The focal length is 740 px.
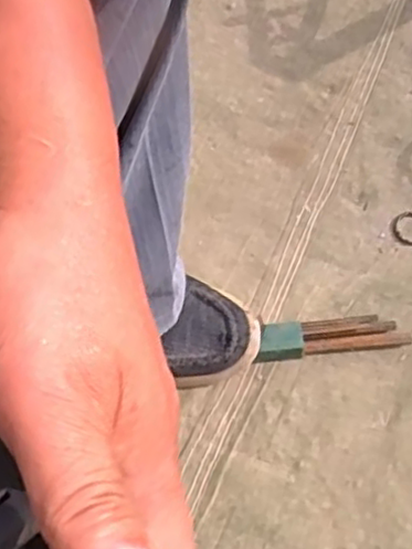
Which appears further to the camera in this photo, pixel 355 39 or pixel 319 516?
pixel 355 39

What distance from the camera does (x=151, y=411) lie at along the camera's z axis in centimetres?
21.2

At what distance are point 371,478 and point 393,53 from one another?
0.440 m

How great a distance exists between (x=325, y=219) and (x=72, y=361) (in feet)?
1.823

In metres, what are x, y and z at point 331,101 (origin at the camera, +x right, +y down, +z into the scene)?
(0.132, -0.182, 0.768)

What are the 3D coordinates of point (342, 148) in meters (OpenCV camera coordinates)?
(0.140, -0.128, 0.747)

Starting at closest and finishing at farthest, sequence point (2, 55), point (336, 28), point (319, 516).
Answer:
1. point (2, 55)
2. point (319, 516)
3. point (336, 28)

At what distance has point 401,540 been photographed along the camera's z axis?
60.0 cm

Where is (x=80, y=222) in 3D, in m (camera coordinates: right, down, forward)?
(-0.035, -0.015, 0.211)

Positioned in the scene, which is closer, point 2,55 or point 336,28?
point 2,55

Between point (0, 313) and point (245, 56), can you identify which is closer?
point (0, 313)

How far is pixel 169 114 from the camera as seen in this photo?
0.460m

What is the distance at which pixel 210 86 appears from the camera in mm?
792

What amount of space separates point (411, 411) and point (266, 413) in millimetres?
126

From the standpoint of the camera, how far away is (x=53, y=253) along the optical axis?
203 mm

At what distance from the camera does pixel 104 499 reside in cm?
18.2

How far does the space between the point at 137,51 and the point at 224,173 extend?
1.202 ft

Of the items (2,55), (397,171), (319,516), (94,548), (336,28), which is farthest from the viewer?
(336,28)

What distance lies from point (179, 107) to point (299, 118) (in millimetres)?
324

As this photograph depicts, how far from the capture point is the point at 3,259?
0.200 meters

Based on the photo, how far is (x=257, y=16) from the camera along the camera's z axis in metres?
0.823

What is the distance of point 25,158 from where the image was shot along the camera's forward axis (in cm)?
21.2

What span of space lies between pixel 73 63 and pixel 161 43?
19.3 centimetres
